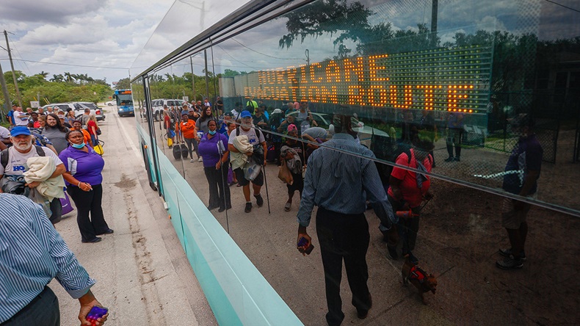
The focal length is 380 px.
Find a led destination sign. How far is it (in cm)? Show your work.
Pixel: (385, 81)
Opposite edges: (237, 83), (488, 78)
Size in the image = √((488 − 237)² + (83 − 78)²) = 251 px
Actual size ≈ 85.3 cm
Depth = focal length × actual size / size in the image = 380 × 85.3 / 251 = 129.1 cm
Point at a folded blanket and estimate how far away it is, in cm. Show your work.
Pixel: (43, 176)
Opposite edges: (30, 158), (59, 197)
Size in the image = √((59 − 30)² + (197 − 158)²) = 49 px
Actual size ≈ 64.0 cm
Depth = focal length × actual size / size in the image = 380 × 64.0 / 49 = 496.3 cm
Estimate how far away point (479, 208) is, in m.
1.135
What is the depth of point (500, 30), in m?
1.042
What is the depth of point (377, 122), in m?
1.368
